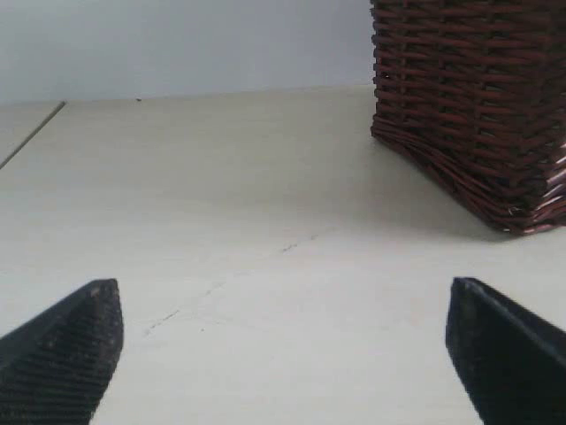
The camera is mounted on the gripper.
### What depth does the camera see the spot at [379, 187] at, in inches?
Approx. 17.5 in

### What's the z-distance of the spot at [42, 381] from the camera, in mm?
Approx. 84 mm

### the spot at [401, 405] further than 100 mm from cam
Yes

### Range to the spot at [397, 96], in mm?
Approx. 429 mm

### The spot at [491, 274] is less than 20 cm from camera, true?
No

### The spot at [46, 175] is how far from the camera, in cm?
Approx. 51.2 cm

